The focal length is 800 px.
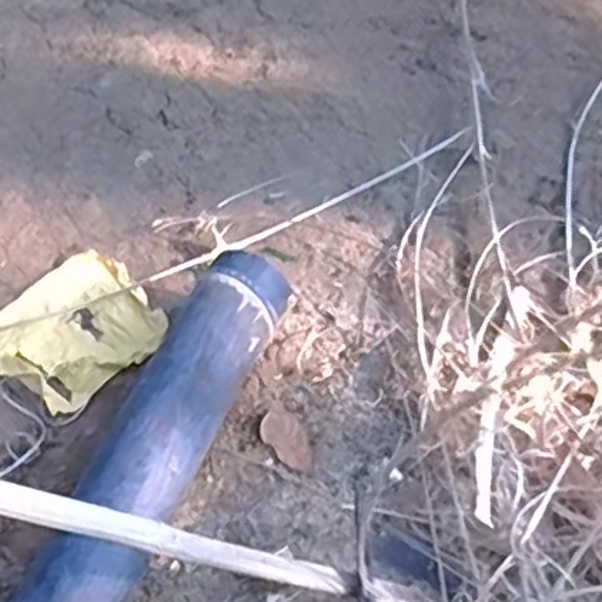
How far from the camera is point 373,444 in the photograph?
0.813 m

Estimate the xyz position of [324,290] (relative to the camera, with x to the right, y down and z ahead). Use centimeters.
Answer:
(2.6, -1.2, 92.4)

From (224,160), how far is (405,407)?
0.409m

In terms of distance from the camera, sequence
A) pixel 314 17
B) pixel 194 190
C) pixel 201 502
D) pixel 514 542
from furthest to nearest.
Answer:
pixel 314 17
pixel 194 190
pixel 201 502
pixel 514 542

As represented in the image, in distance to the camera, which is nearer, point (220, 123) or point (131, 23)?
point (220, 123)

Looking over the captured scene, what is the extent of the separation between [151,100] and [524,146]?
0.500m

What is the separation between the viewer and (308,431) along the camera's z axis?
32.08 inches

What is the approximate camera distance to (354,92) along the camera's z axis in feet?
3.704

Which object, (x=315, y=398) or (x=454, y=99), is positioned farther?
(x=454, y=99)

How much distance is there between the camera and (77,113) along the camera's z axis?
1101mm

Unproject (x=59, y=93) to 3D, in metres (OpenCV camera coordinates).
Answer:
(-0.341, -0.291, 1.129)

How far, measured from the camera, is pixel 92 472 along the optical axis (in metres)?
0.695

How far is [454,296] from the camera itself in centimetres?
91.2

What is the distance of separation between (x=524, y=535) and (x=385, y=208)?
1.476ft

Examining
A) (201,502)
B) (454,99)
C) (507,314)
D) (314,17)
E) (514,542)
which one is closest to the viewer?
(514,542)

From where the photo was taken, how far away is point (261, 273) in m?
0.817

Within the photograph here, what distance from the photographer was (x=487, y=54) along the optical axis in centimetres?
117.6

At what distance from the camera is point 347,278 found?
36.83 inches

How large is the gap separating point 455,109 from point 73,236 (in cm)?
53.4

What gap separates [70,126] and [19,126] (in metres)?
0.080

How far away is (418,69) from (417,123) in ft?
0.386

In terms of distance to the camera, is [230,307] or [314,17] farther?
[314,17]

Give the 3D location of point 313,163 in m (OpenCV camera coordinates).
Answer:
(0.015, -0.175, 1.039)
